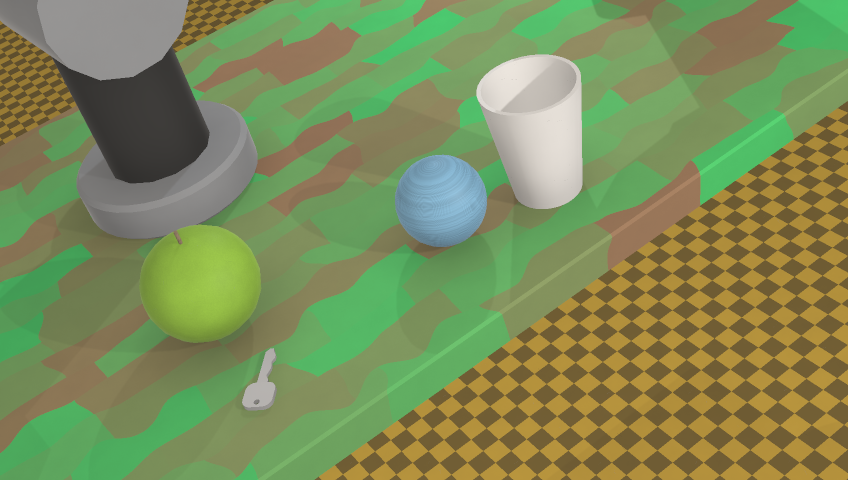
### what is distance of the cup seen at 539,135 to the camera
roughly 0.721 m

### what is distance of the spot at 205,217 to the camera
roughly 0.847 m

### what is distance of the ball seen at 441,200 to the camera
roughly 0.723 m

### what is distance of the key seen at 262,387 to the camera
roughly 0.700 m

### what is distance of the spot at 484,339 to the camera
roughly 0.709 m

